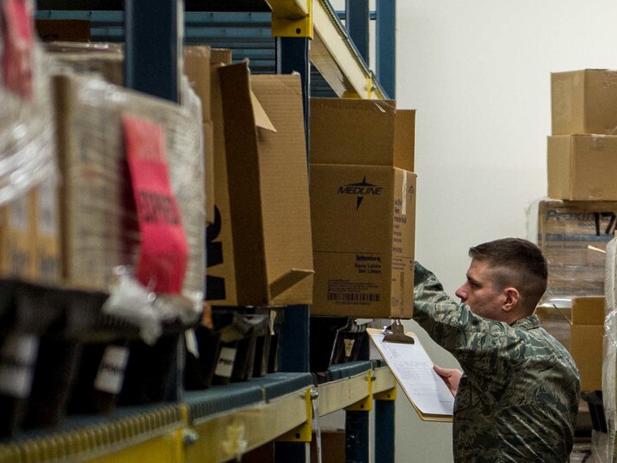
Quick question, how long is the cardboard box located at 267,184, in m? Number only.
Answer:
0.49
